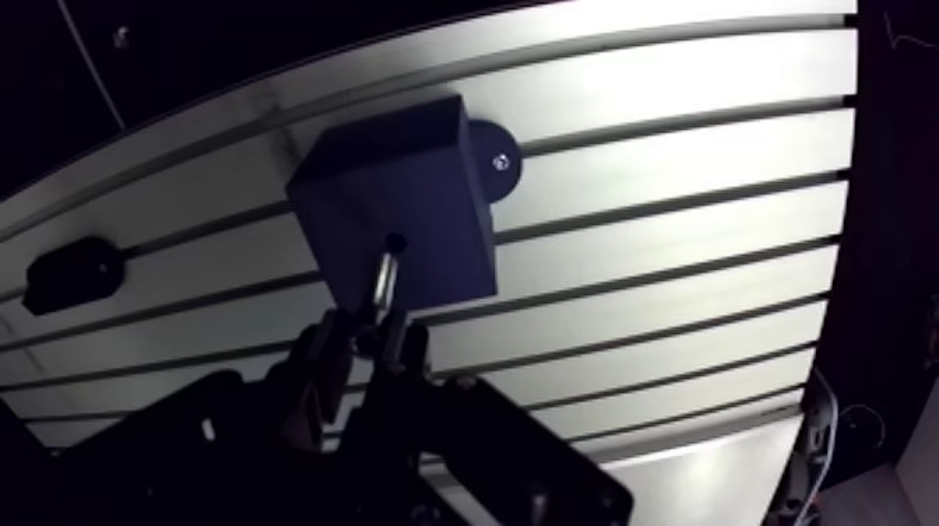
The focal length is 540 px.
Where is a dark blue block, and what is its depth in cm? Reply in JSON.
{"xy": [386, 179], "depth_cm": 21.0}
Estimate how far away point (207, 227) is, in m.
0.307
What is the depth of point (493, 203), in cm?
29.4
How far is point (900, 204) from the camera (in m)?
1.335
